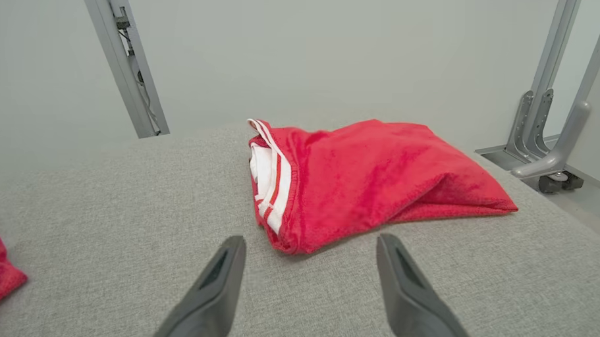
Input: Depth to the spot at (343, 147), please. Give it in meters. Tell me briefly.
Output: About 0.302m from the camera.
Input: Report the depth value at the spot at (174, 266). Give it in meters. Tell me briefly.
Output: Roughly 0.219m from the viewpoint.
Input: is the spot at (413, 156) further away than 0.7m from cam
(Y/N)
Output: N
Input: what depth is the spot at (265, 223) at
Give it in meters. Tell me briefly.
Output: Estimated at 0.227m.
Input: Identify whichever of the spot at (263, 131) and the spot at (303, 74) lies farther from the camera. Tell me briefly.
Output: That's the spot at (303, 74).
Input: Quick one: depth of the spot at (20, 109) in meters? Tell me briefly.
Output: I'd estimate 0.667m.
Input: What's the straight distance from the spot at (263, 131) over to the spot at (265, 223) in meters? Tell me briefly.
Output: 0.117m or so.
